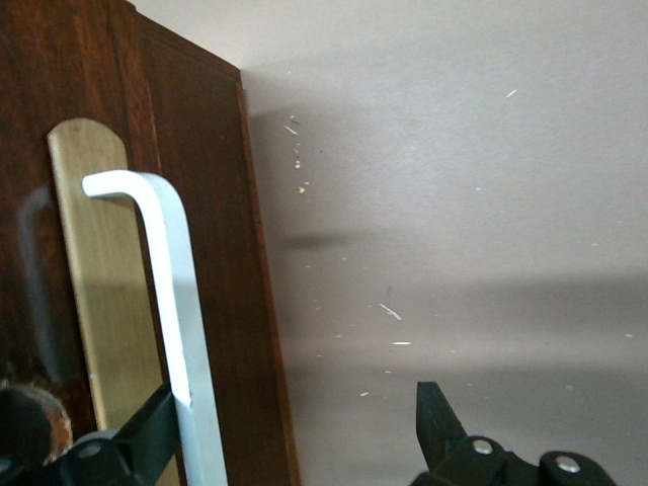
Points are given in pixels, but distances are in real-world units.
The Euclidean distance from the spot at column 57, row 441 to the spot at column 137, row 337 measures 3.9 centimeters.
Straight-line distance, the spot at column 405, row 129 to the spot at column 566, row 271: 12.8 centimeters.
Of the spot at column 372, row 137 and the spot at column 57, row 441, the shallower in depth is the spot at column 57, row 441.
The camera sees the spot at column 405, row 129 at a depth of 24.9 centimeters.
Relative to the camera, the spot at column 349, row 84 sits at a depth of 25.8 centimeters.
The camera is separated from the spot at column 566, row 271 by 22.5 centimeters.
